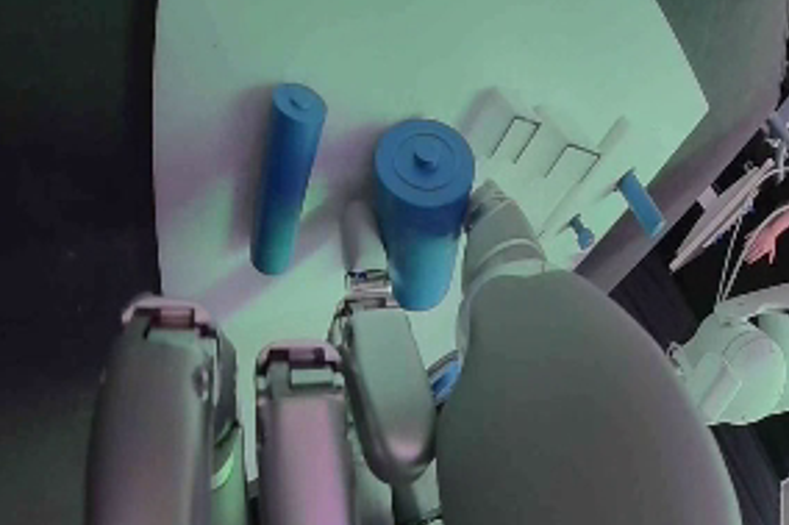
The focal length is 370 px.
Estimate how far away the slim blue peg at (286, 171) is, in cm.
9.6
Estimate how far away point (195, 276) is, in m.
0.109
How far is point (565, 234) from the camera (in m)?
0.281
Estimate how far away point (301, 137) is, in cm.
8.3
